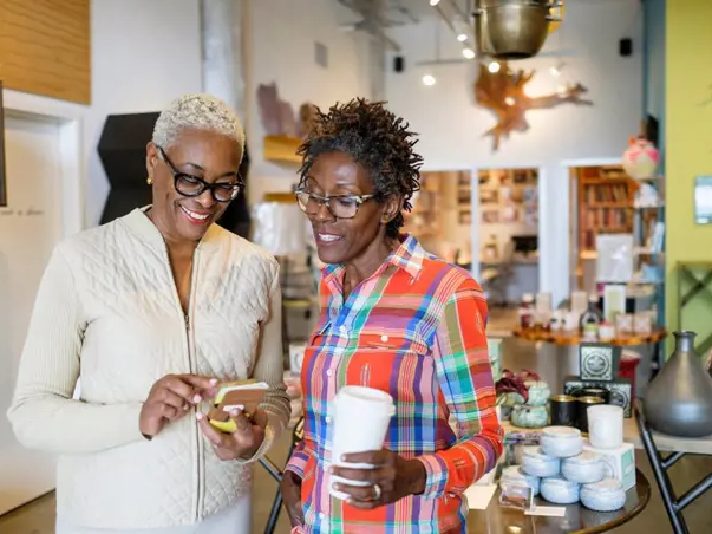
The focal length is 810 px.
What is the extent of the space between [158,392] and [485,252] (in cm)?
1050

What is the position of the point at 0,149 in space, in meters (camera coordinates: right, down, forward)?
(-1.55, -0.51, 3.53)

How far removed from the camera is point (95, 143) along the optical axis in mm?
5420

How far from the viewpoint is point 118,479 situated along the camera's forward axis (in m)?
1.69

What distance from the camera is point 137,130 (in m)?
5.31

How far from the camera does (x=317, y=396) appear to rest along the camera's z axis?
1.69 meters

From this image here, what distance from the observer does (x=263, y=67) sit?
8.29 metres

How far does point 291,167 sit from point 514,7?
5591 millimetres

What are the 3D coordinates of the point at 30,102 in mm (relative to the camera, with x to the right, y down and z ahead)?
(-1938, -979, 4816)

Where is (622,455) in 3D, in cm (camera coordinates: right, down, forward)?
(82, 58, 252)

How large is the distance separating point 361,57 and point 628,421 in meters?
8.69

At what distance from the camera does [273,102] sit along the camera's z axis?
27.6 feet

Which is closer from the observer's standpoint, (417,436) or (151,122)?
(417,436)

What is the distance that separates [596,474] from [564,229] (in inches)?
339

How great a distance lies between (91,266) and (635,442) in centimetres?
196

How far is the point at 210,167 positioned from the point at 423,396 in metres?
0.66

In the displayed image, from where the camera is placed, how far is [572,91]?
1056 cm

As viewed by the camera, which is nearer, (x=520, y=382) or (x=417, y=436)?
(x=417, y=436)

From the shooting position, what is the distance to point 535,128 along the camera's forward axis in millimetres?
10764

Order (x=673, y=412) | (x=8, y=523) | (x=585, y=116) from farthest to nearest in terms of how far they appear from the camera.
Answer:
(x=585, y=116)
(x=8, y=523)
(x=673, y=412)

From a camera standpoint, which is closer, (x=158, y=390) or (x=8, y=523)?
(x=158, y=390)

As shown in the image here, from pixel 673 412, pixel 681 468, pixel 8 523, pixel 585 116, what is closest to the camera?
pixel 673 412

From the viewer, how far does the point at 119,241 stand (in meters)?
1.79
